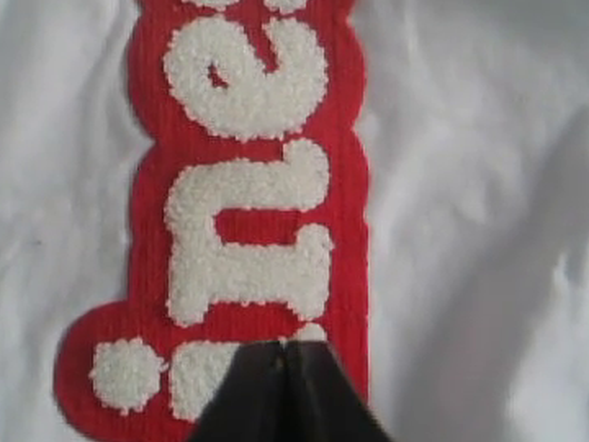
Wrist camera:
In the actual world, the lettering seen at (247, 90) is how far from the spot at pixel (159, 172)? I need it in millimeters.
Best guess: 32 millimeters.
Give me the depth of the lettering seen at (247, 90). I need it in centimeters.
About 21.2 centimeters from the camera.
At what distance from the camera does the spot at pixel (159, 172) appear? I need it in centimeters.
Somewhere near 21.0 centimeters.
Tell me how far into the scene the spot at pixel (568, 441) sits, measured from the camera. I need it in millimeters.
Close to 218 millimeters.
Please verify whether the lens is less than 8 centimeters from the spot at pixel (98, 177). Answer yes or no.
No.
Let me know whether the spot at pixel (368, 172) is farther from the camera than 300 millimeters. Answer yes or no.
No.
